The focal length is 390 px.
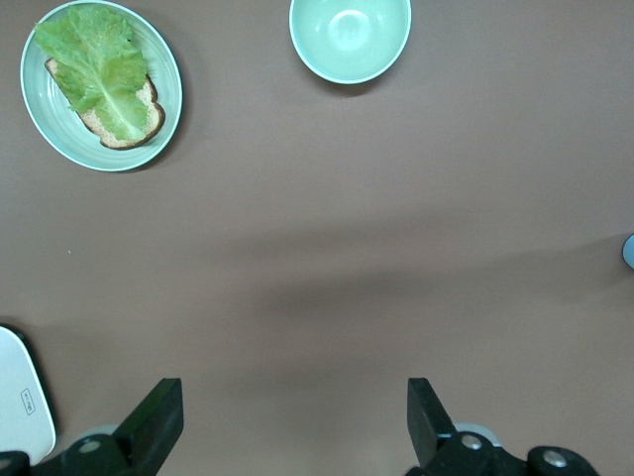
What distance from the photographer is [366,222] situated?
52.9 cm

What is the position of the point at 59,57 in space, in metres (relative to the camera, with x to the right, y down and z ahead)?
(-0.310, -0.220, 0.453)

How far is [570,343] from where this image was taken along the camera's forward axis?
0.565 meters

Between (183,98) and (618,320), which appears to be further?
(618,320)

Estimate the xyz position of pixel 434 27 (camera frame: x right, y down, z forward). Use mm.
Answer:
(141, -265, 470)

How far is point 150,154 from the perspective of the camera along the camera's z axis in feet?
1.627

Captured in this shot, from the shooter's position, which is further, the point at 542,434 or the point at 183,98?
the point at 542,434

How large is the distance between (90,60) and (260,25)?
8.18 inches

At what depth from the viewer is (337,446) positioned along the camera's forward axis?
61.4cm

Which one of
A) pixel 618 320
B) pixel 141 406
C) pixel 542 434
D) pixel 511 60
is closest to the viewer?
pixel 141 406

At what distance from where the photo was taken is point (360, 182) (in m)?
0.516

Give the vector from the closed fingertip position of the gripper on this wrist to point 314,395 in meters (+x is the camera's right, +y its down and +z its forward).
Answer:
(0.002, 0.174, 0.429)

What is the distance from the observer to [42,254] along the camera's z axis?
21.58 inches

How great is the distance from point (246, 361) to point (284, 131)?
1.121 feet

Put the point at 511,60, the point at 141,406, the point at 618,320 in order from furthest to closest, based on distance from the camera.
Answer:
the point at 618,320, the point at 511,60, the point at 141,406

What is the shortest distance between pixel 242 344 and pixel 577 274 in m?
0.495

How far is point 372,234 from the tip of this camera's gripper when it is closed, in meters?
0.385

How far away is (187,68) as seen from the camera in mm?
487

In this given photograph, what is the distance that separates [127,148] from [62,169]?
0.106 metres

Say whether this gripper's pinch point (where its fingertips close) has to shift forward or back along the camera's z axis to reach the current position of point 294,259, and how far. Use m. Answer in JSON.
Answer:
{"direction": "forward", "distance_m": 0.379}

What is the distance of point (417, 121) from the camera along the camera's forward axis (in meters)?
0.497

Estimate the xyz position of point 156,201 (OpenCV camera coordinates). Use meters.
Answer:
(-0.226, -0.056, 0.527)

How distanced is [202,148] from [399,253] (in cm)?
30.4

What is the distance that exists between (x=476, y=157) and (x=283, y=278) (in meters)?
0.310

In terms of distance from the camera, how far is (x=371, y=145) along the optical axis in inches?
19.87

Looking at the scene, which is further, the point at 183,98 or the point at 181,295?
the point at 181,295

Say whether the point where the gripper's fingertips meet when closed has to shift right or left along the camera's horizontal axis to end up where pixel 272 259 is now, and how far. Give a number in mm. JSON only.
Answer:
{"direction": "left", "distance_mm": 56}
